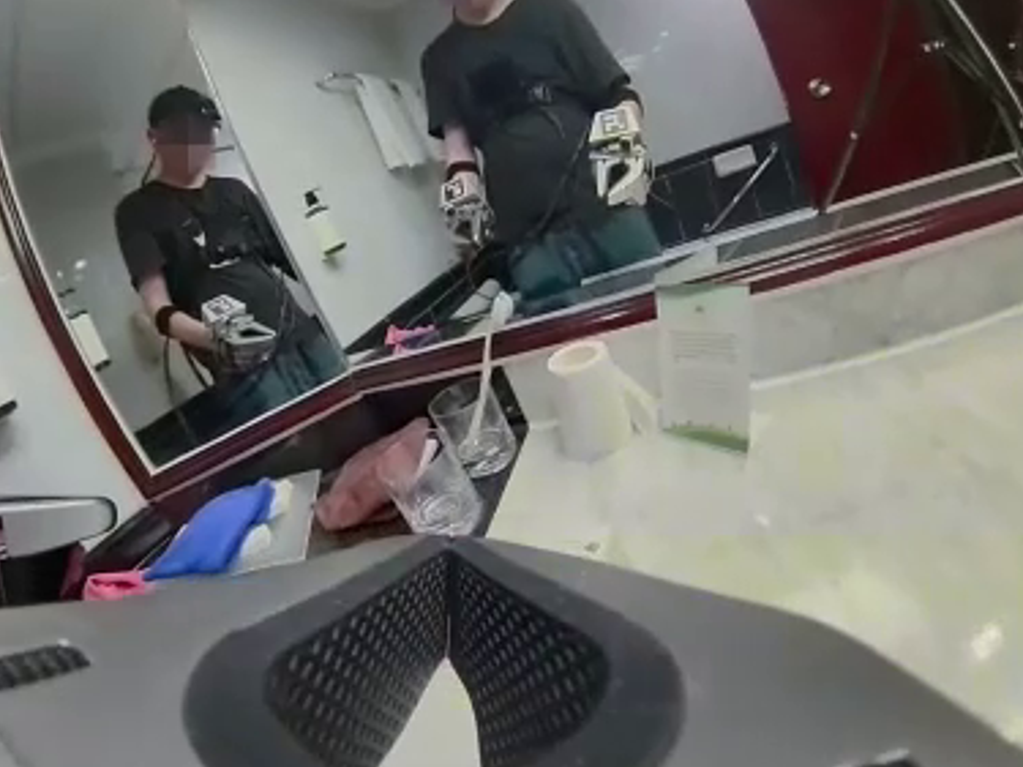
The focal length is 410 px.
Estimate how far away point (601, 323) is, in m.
0.416
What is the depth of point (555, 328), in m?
0.442
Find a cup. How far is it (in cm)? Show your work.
Position in the image: (435, 492)
Edge pixels: (401, 509), (463, 469)
Apparent size = √((463 − 401)² + (509 − 469)²) = 74 px
Actual size ≈ 7.0 cm
Depth = focal length × actual size ÷ apparent size = 410 × 7.0 ÷ 74 = 38.8 cm
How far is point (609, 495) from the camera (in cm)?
34.4
